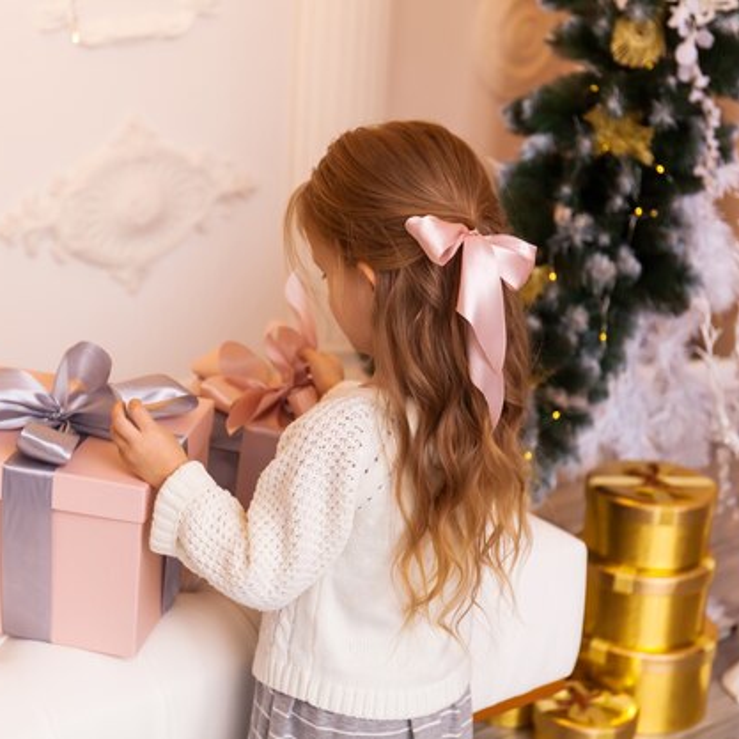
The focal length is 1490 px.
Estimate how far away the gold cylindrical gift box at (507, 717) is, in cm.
257.2
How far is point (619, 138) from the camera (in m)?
2.768
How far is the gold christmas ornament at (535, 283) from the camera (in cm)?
284.4
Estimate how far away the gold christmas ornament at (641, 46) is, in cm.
272.3
